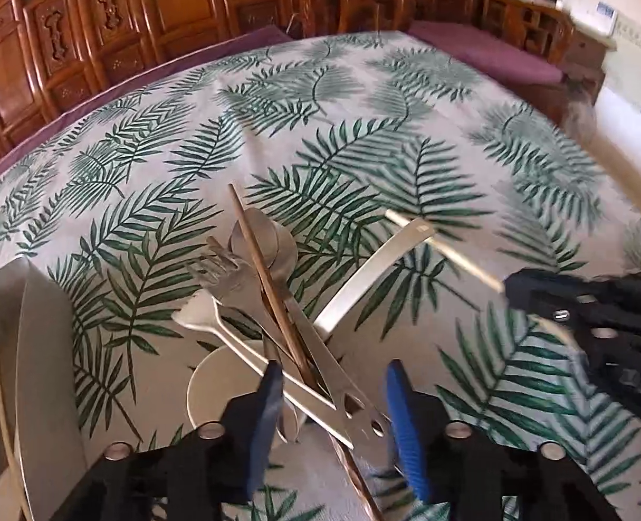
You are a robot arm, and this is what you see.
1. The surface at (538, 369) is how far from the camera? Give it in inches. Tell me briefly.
Close to 6 inches.
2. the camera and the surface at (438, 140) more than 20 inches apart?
No.
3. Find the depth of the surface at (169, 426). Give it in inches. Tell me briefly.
Somewhere near 6 inches.
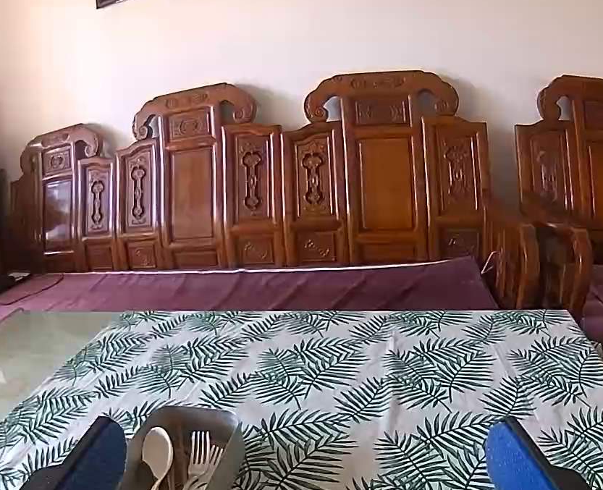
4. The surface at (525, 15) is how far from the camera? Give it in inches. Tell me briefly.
Close to 50 inches.
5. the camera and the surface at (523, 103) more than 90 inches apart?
No.
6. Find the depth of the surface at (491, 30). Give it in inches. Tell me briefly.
Somewhere near 52 inches.
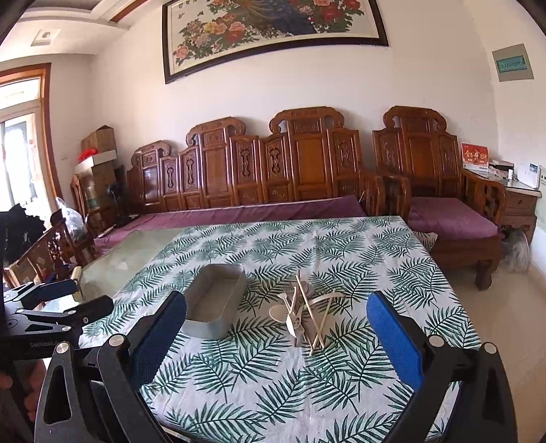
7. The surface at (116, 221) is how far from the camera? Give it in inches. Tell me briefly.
Close to 67 inches.
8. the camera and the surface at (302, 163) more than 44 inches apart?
Yes.
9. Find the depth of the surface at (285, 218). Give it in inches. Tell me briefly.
Somewhere near 49 inches.
